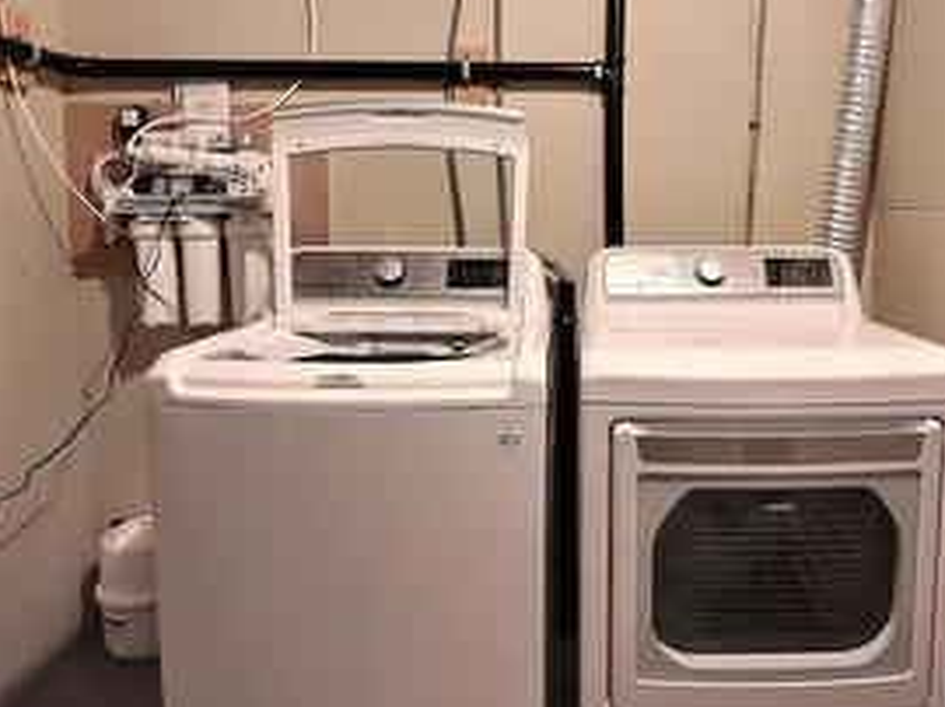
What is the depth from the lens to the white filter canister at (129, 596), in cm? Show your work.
Edge pixels: (121, 518), (127, 660)
Real size across the line of sight ≈ 35.9 cm
Size in the image = sqrt((127 - 121)^2 + (660 - 518)^2) = 142 px
Focal length ≈ 870 px
Depth = focal length * real size / size in the image = 870 * 35.9 / 142 = 220.0 cm
